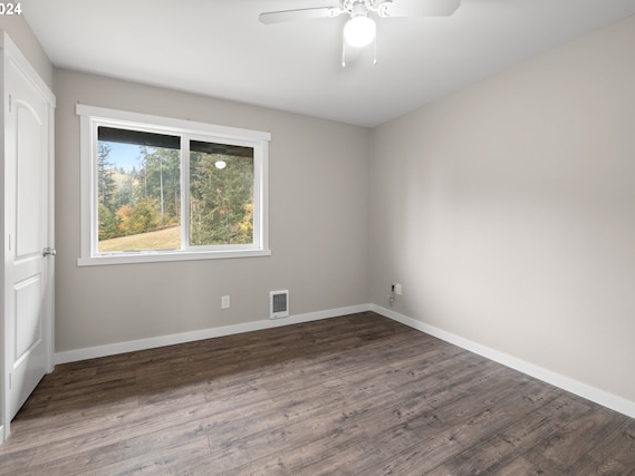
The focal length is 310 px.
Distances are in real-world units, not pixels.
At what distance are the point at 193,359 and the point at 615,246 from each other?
130 inches

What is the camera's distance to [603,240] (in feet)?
6.65

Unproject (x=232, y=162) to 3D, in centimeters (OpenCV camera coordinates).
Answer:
(-93, -84, 347)

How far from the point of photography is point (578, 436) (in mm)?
1734

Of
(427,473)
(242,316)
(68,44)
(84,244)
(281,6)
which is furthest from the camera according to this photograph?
(242,316)

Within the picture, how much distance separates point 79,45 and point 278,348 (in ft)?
9.52

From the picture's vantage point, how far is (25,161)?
208 centimetres

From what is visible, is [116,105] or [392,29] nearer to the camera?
[392,29]

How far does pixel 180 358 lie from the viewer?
2807 mm

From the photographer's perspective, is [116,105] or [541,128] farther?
[116,105]

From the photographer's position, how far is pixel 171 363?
270cm

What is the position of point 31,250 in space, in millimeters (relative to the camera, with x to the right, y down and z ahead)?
(-1947, 84, 2195)

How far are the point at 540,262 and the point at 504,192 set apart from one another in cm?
65

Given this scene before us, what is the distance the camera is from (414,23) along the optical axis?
2.02 metres

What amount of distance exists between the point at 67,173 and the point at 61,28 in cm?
109

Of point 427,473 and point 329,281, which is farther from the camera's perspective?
point 329,281

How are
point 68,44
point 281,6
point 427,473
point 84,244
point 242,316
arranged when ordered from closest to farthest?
point 427,473, point 281,6, point 68,44, point 84,244, point 242,316

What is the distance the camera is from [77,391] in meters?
2.27

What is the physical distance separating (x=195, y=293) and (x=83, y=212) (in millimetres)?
1203

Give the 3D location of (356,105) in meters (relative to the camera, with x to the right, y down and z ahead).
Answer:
(0.44, -1.46, 3.40)

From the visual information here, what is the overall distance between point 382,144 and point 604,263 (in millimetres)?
2664

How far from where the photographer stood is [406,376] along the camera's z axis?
245cm

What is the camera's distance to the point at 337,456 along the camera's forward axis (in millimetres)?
1614
